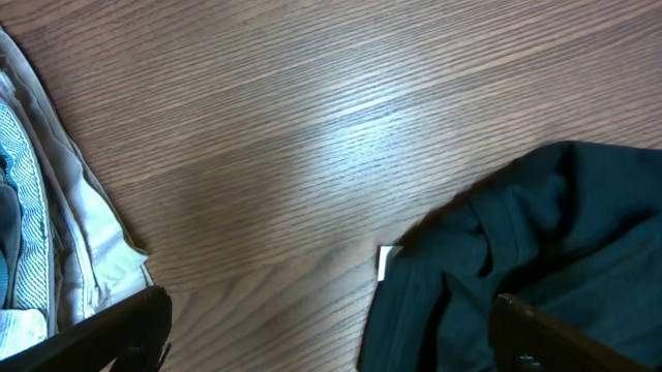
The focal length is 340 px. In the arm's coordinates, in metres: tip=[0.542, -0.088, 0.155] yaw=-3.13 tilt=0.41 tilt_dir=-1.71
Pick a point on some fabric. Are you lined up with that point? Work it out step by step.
Fabric: pixel (550, 239)
Going straight down, the gripper lands at: (316, 221)
Error right in the picture ≈ 0.162 m
Error up in the picture ≈ -0.007 m
Picture right, in the arm's axes = (cos(yaw), sin(yaw)) = (cos(-3.13), sin(-3.13)) = (-1.000, -0.012)
Picture up, in the arm's axes = (-sin(yaw), cos(yaw)) = (0.012, -1.000)
Move = error right × picture right + error up × picture up = 0.162 × (-1.000, -0.012) + (-0.007) × (0.012, -1.000) = (-0.162, 0.005) m
Goal = tip + move = (0.542, -0.088) + (-0.162, 0.005) = (0.380, -0.083) m
Length of the move = √((-0.162)² + 0.005²) = 0.162 m
Lined up (within 0.02 m)? 0.162 ≥ 0.02, so no
